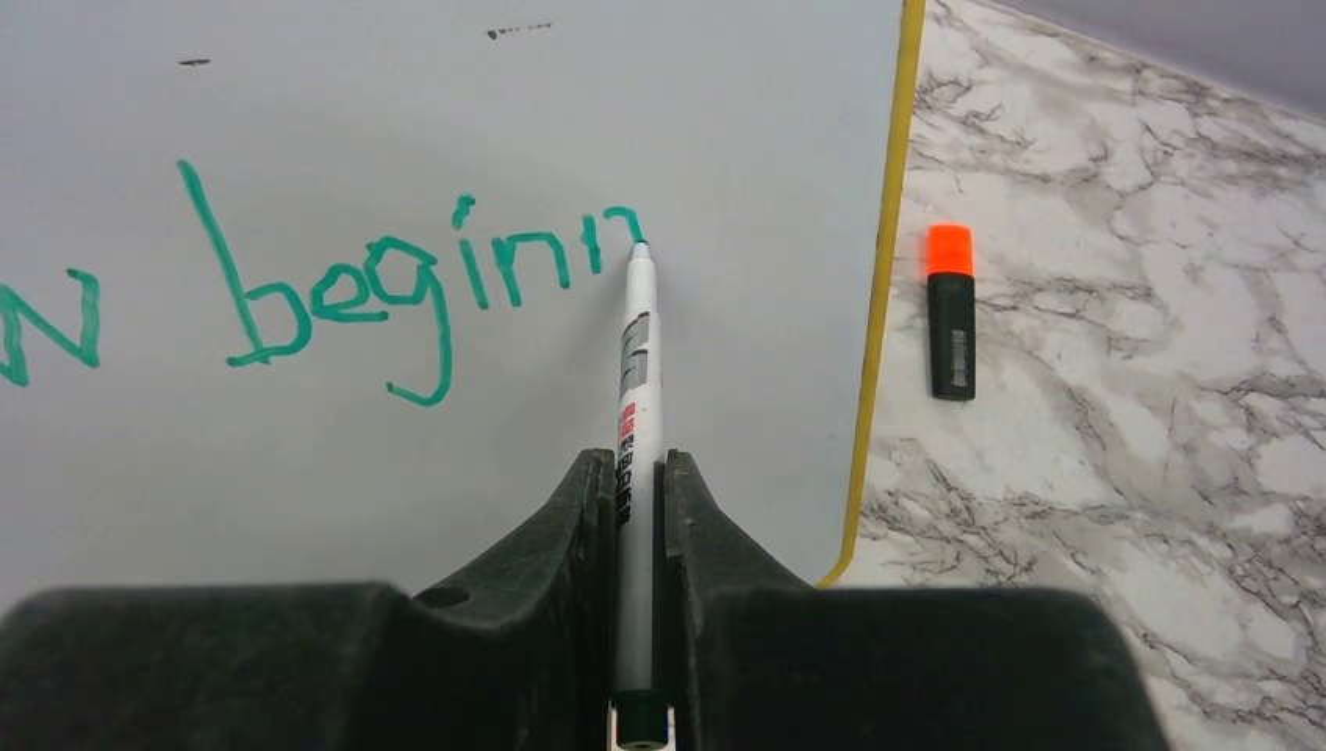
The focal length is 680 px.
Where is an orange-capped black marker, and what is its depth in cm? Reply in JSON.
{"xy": [951, 280], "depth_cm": 39.3}
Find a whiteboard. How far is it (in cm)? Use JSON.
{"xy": [388, 132], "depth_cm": 16.2}
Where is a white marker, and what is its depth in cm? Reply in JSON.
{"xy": [637, 697], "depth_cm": 9.9}
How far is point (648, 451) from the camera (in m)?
0.141
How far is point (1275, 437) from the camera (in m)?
0.407
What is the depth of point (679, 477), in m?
0.121
